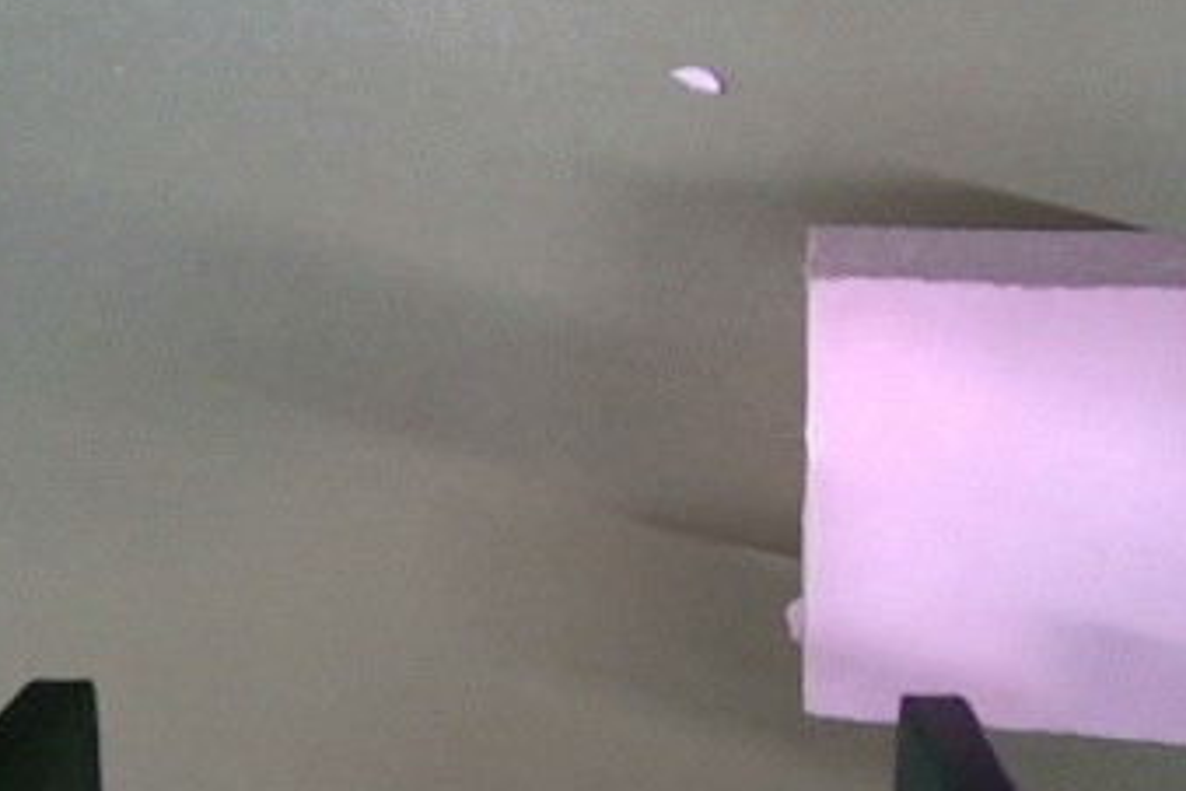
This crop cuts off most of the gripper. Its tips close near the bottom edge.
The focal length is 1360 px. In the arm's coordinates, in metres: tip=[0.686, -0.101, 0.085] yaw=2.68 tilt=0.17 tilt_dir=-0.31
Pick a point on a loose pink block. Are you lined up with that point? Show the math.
Loose pink block: pixel (1037, 498)
Spot straight below the gripper: (608, 529)
Error right in the picture ≈ 0.067 m
Error up in the picture ≈ 0.027 m
Picture right, in the arm's axes = (cos(yaw), sin(yaw)) = (cos(2.68), sin(2.68)) = (-0.895, 0.445)
Picture up, in the arm's axes = (-sin(yaw), cos(yaw)) = (-0.445, -0.895)
Move = error right × picture right + error up × picture up = 0.067 × (-0.895, 0.445) + 0.027 × (-0.445, -0.895) = (-0.072, 0.006) m
New position = tip + move = (0.686, -0.101) + (-0.072, 0.006) = (0.614, -0.095) m
Length of the move = √((-0.072)² + 0.006²) = 0.072 m
Lined up (within 0.02 m)? 0.072 ≥ 0.02, so no
